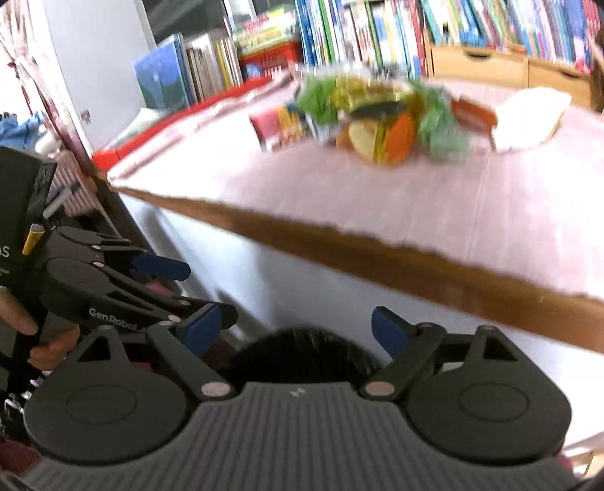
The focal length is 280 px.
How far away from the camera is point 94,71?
21.55 inches

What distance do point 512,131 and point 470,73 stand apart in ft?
1.379

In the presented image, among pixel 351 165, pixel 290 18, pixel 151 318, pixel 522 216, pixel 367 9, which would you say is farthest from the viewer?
pixel 290 18

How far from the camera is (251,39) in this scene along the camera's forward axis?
722 millimetres

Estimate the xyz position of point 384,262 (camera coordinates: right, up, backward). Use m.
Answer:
(0.059, -0.014, -0.192)

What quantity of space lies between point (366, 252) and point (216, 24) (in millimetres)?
1161

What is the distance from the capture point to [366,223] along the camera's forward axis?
19.1 centimetres

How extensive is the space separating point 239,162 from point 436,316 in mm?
283

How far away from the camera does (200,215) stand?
37.4 cm

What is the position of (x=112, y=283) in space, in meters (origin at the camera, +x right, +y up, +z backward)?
(-0.108, -0.024, -0.136)

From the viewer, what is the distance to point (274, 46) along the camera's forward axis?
69.7cm

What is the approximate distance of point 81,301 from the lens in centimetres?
10.3

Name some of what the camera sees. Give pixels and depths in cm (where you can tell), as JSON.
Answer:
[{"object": "pink-covered table", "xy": [415, 204], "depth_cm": 19.2}, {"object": "white box", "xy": [529, 117]}, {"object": "black-lined trash bin", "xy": [302, 355], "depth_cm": 44.1}]

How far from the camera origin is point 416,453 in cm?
3.6

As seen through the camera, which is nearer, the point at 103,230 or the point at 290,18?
the point at 103,230

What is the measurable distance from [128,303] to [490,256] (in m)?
0.207

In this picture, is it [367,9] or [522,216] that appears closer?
[522,216]

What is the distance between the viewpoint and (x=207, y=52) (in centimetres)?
67.5
